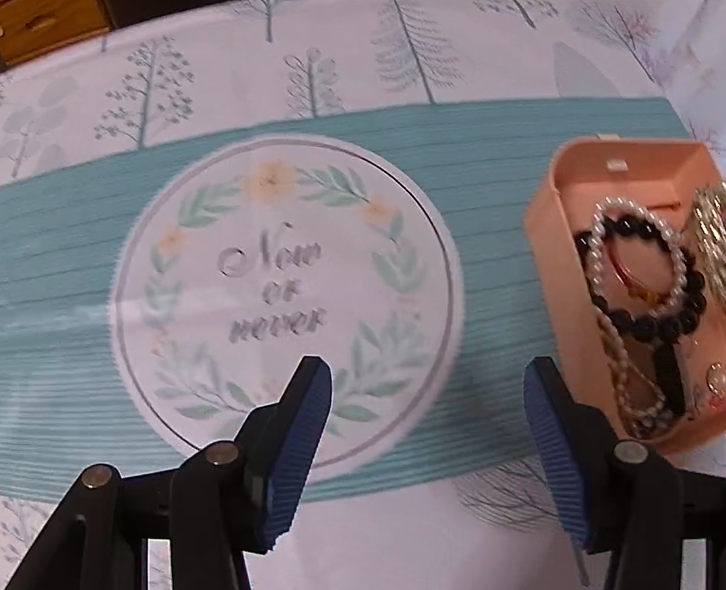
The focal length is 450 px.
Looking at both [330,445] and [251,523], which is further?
[330,445]

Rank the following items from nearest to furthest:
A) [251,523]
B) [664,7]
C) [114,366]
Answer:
[251,523]
[114,366]
[664,7]

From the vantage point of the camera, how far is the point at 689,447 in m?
0.166

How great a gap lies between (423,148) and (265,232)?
11.2 cm

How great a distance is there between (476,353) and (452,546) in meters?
0.103

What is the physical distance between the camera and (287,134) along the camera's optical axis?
0.913ft

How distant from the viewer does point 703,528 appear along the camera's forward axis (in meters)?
0.058

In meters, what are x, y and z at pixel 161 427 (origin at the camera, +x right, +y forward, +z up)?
(-0.110, 0.218, -0.072)

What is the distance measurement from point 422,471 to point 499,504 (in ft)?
0.142

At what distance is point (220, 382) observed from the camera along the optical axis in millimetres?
227

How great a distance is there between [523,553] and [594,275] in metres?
0.158

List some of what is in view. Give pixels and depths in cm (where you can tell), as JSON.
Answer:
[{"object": "cloth-covered table", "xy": [76, 237], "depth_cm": 25.6}, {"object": "black bead bracelet", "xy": [661, 325]}, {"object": "comb", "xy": [723, 223]}, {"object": "pearl bracelet", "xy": [610, 223]}, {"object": "open pink jewelry box", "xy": [624, 157], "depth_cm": 23.4}]

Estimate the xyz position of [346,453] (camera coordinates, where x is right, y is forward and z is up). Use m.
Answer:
(-0.010, 0.214, -0.079)

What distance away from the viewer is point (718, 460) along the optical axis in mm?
199

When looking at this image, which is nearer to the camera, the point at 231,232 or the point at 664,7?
the point at 231,232

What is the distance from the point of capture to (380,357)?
231 mm

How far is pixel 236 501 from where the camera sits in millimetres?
76

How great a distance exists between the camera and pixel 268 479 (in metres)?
0.079
